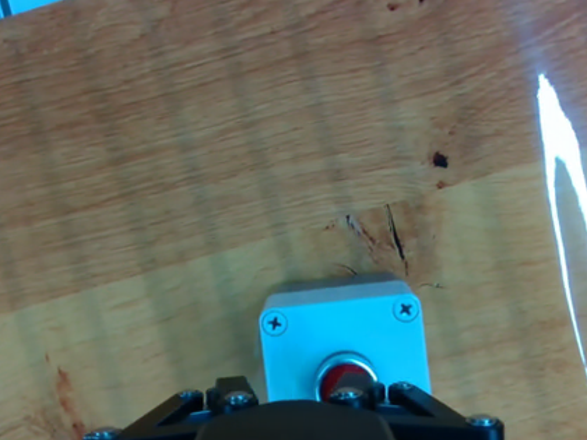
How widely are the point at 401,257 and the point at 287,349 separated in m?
0.110

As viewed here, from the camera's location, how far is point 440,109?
0.363 metres

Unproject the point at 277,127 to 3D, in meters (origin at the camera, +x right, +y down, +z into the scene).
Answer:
(-0.009, -0.054, 0.367)

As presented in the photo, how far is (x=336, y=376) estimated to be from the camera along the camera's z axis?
27.6 centimetres

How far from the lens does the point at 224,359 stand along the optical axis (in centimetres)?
37.5

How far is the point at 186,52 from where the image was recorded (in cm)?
36.7

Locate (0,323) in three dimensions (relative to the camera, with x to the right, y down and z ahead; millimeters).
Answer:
(-174, 62, 378)

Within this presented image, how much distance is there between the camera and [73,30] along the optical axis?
1.208ft

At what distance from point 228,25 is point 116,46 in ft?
0.217

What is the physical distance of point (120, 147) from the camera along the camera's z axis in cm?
37.1

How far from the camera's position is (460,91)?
14.25 inches

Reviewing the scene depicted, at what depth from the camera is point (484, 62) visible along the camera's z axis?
361 millimetres

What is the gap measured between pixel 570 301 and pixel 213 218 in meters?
0.214

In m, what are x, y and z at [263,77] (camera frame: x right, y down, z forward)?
(-0.017, -0.082, 0.366)

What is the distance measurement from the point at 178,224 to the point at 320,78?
0.119m

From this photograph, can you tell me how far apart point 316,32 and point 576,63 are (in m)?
0.148

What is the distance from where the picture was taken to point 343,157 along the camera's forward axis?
1.203 feet

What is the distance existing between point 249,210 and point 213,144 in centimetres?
4.4
